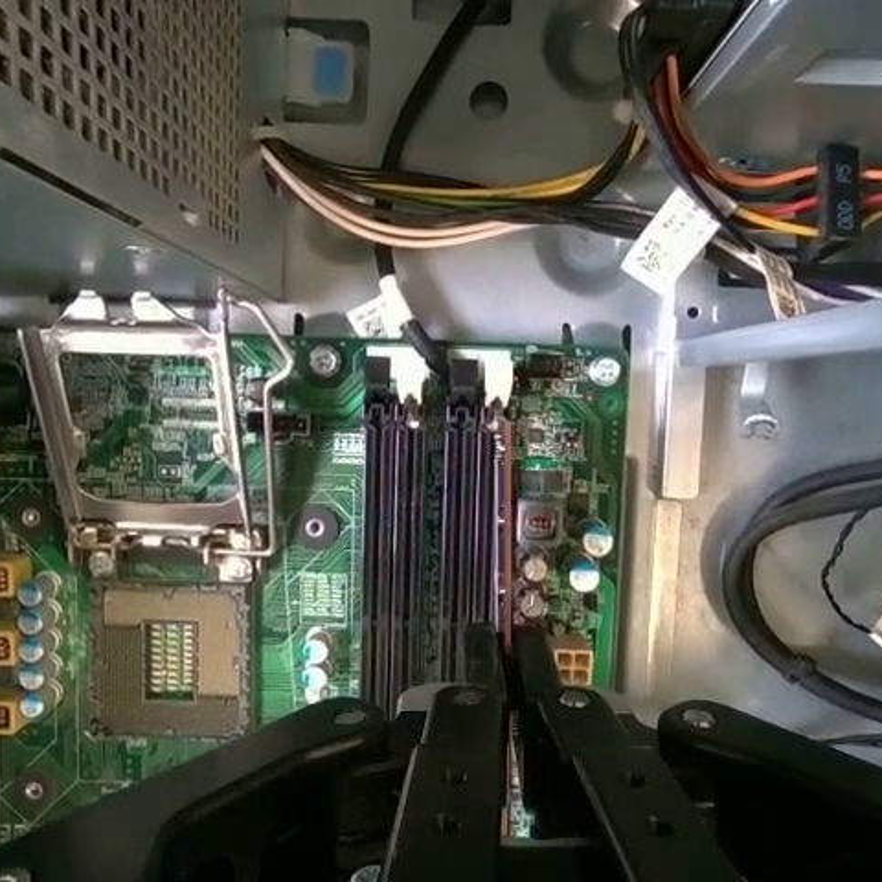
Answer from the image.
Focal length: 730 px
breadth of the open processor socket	39 mm
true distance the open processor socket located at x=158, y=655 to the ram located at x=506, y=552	97 mm
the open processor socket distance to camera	192 mm
